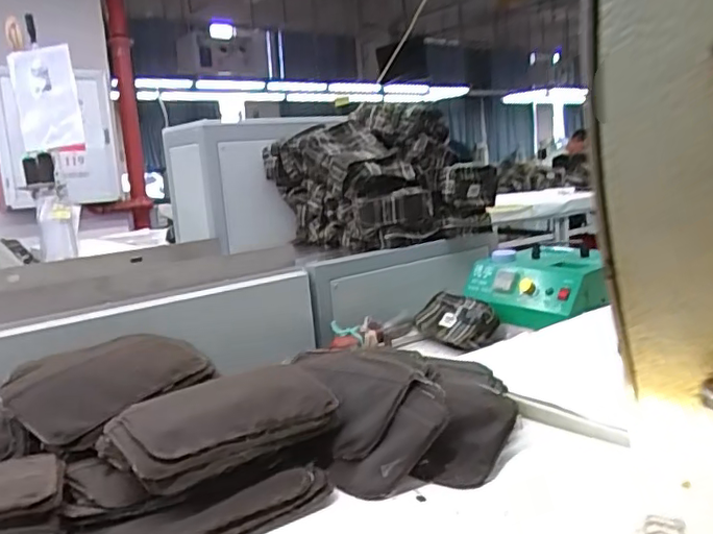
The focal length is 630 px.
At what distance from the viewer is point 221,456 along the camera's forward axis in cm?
54.7

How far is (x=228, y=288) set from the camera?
1306 mm

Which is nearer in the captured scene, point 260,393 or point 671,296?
point 671,296

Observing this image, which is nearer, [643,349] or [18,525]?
[643,349]

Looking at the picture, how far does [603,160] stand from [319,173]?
167.8cm

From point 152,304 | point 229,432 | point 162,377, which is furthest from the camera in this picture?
point 152,304

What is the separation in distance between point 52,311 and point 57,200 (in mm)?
1002

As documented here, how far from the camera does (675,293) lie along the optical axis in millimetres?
99

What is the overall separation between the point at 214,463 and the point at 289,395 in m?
0.10

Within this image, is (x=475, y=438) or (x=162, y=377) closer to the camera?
(x=475, y=438)

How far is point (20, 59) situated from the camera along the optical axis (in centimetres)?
203.0

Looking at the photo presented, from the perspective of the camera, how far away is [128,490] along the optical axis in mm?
532

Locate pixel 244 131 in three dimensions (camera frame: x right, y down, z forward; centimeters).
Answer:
(-32.6, -39.3, 182.3)

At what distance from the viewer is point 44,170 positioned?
205.9 cm

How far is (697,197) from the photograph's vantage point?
9.0 cm

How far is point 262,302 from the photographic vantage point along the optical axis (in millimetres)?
1347

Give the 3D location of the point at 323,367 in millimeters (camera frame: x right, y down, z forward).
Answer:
(-37, 115, 714)

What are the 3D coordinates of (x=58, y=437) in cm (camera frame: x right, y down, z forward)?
(-29.1, 16.7, 61.2)

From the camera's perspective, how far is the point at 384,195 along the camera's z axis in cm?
165.1

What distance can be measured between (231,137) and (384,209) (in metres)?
0.53

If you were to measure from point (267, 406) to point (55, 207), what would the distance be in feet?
5.73

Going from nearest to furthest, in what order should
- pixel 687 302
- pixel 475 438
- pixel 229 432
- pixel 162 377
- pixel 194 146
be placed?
pixel 687 302 < pixel 229 432 < pixel 475 438 < pixel 162 377 < pixel 194 146

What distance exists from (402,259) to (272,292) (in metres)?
0.41
